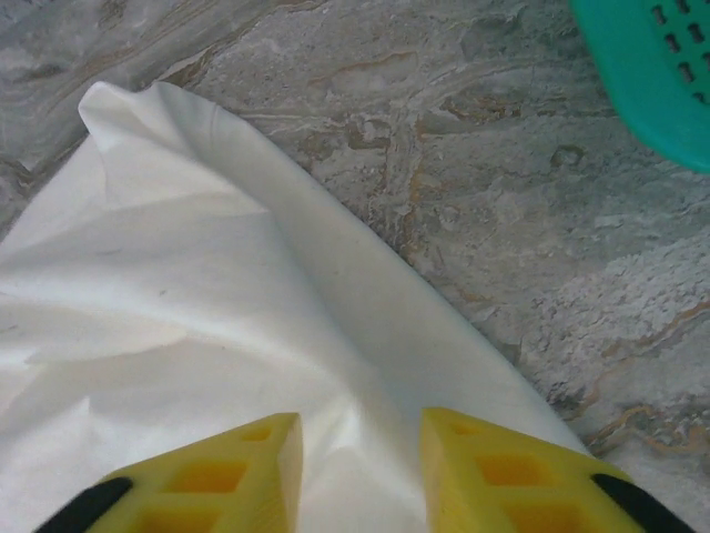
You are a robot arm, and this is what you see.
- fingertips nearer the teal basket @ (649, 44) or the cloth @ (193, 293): The cloth.
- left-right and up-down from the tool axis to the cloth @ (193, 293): Left: 91 mm, then down: 44 mm.
